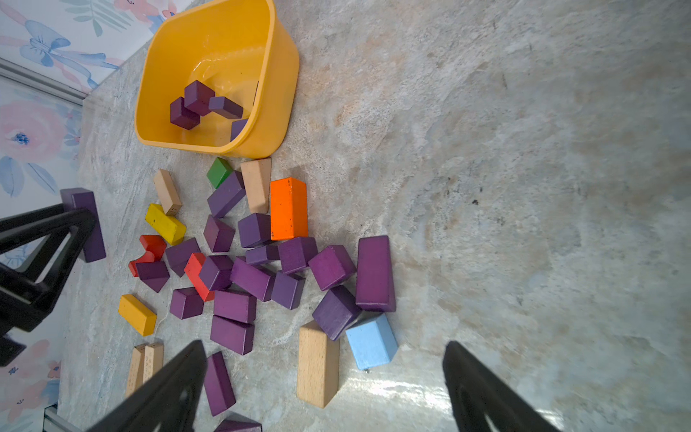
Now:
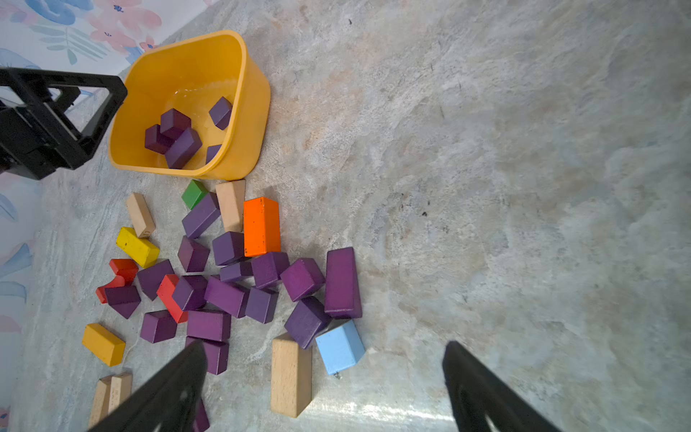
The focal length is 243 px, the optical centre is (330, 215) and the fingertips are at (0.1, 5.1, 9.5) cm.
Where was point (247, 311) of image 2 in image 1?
[273, 296]
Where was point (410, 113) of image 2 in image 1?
[463, 82]
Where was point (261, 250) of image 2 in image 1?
[289, 234]
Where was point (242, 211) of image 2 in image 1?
[268, 191]
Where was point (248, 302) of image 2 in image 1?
[274, 286]
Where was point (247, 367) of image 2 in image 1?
[272, 350]
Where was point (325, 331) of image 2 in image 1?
[356, 323]
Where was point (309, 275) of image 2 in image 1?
[339, 264]
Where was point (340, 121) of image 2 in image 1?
[378, 93]
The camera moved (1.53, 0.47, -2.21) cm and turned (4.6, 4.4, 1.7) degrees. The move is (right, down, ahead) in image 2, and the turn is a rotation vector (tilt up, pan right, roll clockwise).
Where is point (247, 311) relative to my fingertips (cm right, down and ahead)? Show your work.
Same point in image 1: (273, 296)
Lens distortion: small, but non-square pixels can throw off triangulation
Depth by eye ≈ 29.1 cm
Right of the camera ≈ -9.8 cm
Down from the camera ≈ 10.7 cm
From the fingertips = (right, down, depth) - fingertips = (-9.8, 10.7, 29.1) - (0.1, 5.1, 9.5) = (-9.9, 5.6, 19.6) cm
Between the fingers? no
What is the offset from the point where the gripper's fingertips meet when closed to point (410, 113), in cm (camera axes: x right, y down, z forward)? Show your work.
Same point in image 1: (463, 82)
Lens distortion: small
With the camera's turn undone = (463, 82) rotated by (-4.6, -4.4, -1.7) degrees = (432, 107)
Parallax in x = 432 - 410 = 22 px
Pixels from centre = 432 - 330 = 102 px
Depth = (focal length × move right - pixels from centre × move ahead) / parallax = (243 × 1.53 - 102 × (-2.21)) / 22 = (371.79 - (-225.42)) / 22 = 597.21 / 22 = 27.1 cm
Right of the camera ≈ 9.0 cm
Down from the camera ≈ -10.7 cm
From the fingertips = (right, down, depth) - fingertips = (9.0, -10.7, 27.1) - (0.1, 5.1, 9.5) = (8.9, -15.8, 17.6) cm
Between the fingers? no
